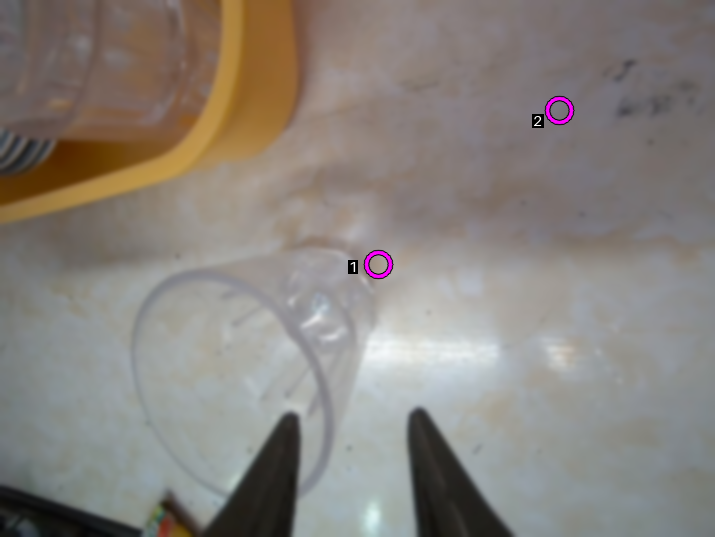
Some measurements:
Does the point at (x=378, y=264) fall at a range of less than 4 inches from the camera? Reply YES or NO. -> NO
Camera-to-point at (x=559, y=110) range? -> About 5.1 inches from the camera.
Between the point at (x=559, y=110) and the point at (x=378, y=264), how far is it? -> The distance is about 4.2 inches.
